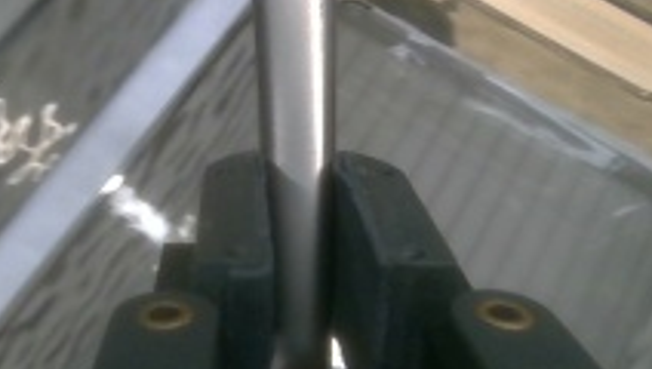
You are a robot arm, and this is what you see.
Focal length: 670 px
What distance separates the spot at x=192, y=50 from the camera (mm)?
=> 246
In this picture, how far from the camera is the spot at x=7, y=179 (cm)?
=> 19.3
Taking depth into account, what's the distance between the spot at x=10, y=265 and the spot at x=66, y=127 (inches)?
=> 1.9
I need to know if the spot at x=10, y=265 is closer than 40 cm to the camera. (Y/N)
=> Y
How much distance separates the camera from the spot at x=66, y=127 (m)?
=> 0.210
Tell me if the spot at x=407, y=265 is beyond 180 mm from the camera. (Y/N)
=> N
